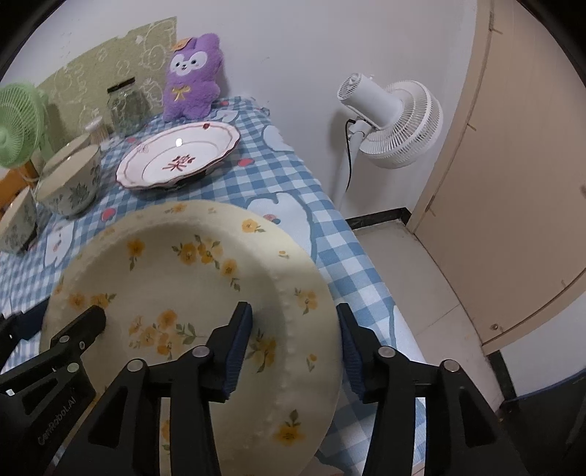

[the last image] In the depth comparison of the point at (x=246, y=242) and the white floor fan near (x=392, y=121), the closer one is the point at (x=246, y=242).
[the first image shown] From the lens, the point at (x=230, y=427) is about 8.0 centimeters away.
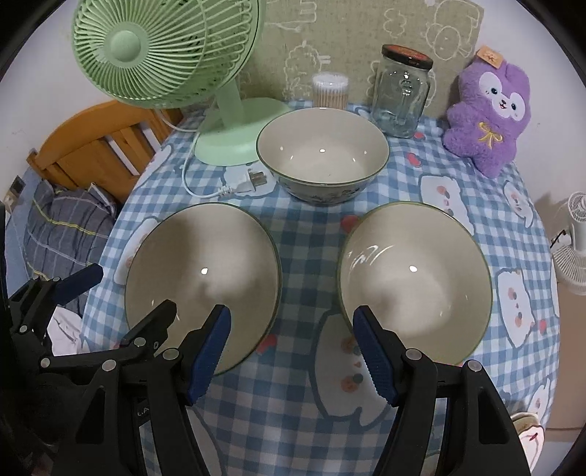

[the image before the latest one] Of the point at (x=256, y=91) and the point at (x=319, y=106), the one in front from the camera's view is the point at (x=256, y=91).
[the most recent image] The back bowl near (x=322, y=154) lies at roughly 23.5 centimeters from the camera.
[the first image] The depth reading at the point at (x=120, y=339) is 11.5 centimeters.
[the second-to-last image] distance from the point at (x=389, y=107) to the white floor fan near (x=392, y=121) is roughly 3.9 centimeters
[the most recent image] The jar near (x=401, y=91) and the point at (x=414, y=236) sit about 20.2 centimeters from each other.
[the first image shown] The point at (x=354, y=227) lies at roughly 118.9 centimeters from the camera.
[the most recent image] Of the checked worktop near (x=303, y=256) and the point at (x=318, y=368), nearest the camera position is the point at (x=318, y=368).
